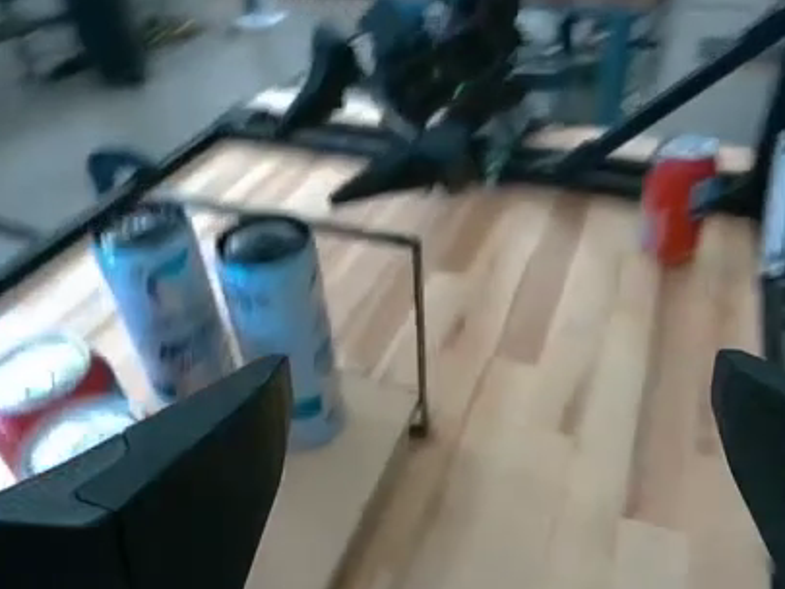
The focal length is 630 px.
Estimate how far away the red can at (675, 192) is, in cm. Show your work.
Physical size ≈ 12.9 cm
Endpoints: (658, 260), (690, 137)
Apparent size = √((690 - 658)² + (260 - 137)²) = 127 px
Depth = focal length · physical size / apparent size = 630 · 12.9 / 127 = 64.0 cm
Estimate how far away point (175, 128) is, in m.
3.085
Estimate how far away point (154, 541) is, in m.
0.065
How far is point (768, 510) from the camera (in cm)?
9.0
